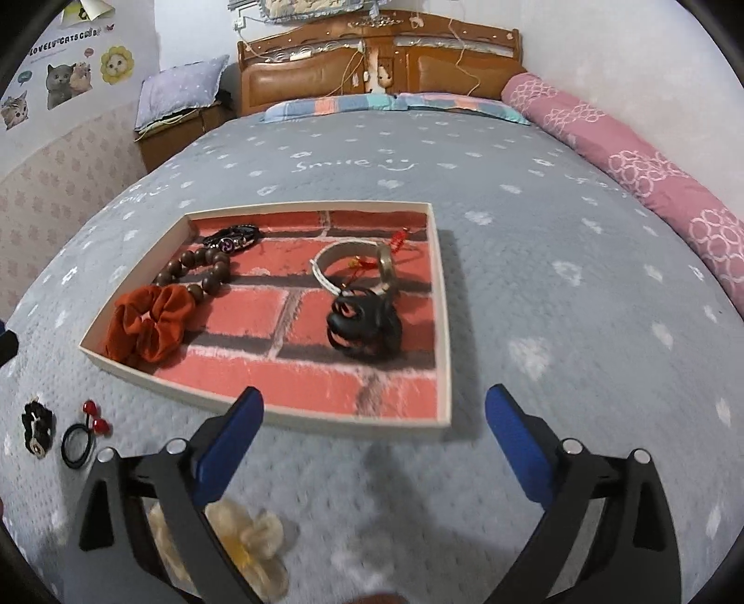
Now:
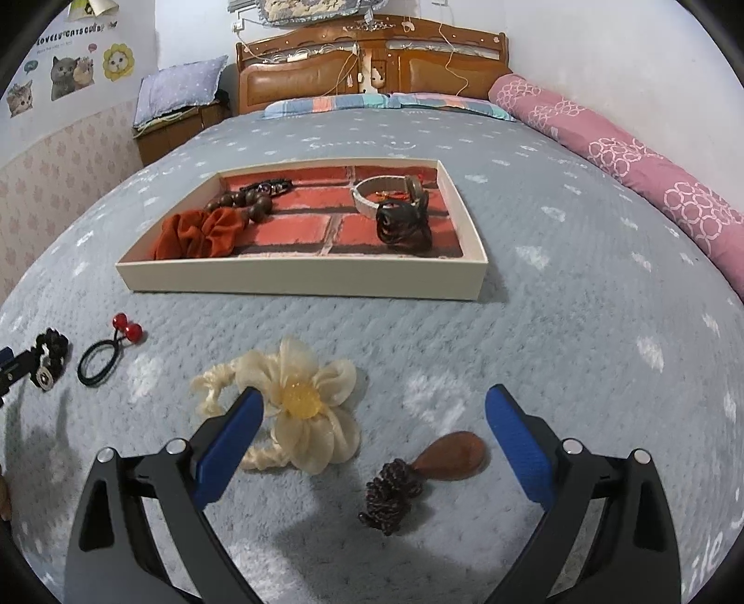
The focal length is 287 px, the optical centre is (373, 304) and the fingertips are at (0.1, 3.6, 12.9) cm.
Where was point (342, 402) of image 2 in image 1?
[269, 556]
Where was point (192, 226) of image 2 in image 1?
[138, 316]
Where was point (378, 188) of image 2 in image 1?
[349, 252]
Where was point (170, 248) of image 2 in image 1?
[120, 342]
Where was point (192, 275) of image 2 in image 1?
[139, 379]
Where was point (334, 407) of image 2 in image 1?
[262, 559]
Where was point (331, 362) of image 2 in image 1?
[263, 512]
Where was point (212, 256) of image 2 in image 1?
[159, 354]
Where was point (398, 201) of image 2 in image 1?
[357, 293]
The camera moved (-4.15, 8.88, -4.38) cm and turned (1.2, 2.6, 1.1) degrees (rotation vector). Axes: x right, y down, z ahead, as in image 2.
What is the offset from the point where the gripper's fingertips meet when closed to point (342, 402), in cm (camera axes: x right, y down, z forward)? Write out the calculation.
Same point in image 1: (269, 556)
Lens distortion: too large to triangulate
Depth by eye ≈ 14.1 cm
Right of the camera ≈ -1.6 cm
Down from the camera ≈ 5.0 cm
Offset = (right, down, depth) - fingertips = (-1.6, 5.0, 14.1) - (0.1, 3.6, 12.9) = (-1.7, 1.4, 1.2) cm
Would closing now pinch that exact spot? maybe
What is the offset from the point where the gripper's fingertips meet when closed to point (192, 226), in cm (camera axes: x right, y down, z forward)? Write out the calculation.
Same point in image 1: (138, 316)
Lens distortion: too large to triangulate
Depth by eye ≈ 21.3 cm
Right of the camera ≈ -16.1 cm
Down from the camera ≈ -7.0 cm
Offset = (right, down, depth) - fingertips = (-16.1, -7.0, 21.3) - (0.1, 3.6, 12.9) = (-16.2, -10.6, 8.4) cm
Would closing now pinch that exact spot? no
